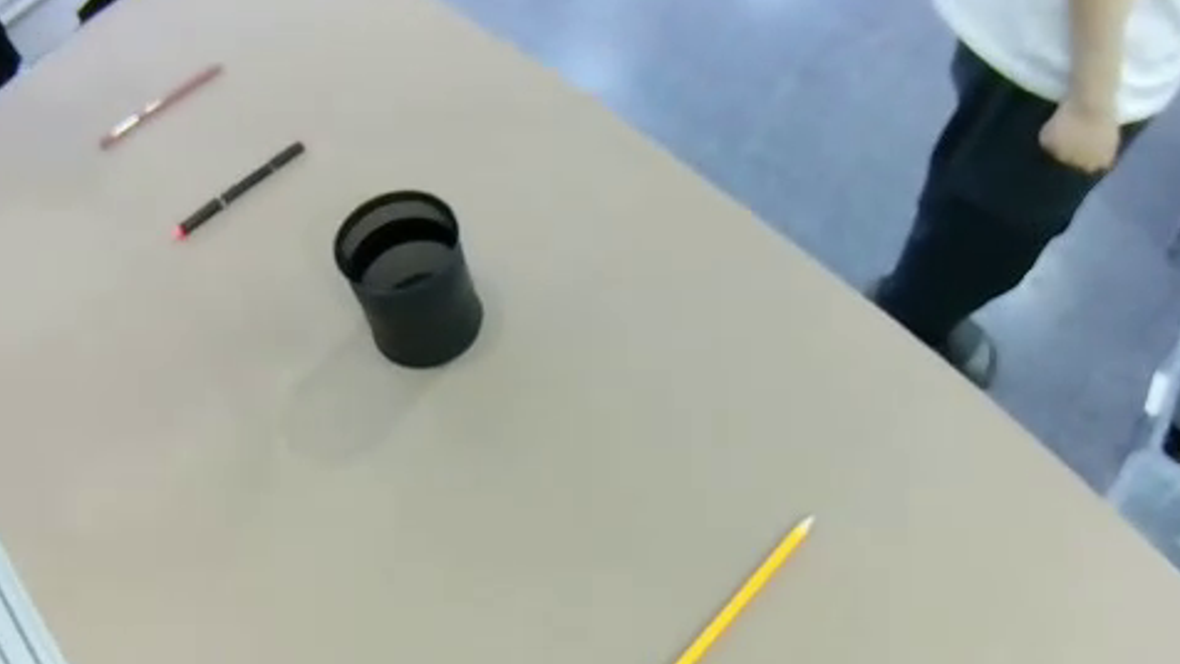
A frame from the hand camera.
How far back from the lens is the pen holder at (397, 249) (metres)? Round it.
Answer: about 0.59 metres
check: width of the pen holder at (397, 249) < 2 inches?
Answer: no
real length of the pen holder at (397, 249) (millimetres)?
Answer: about 122 millimetres
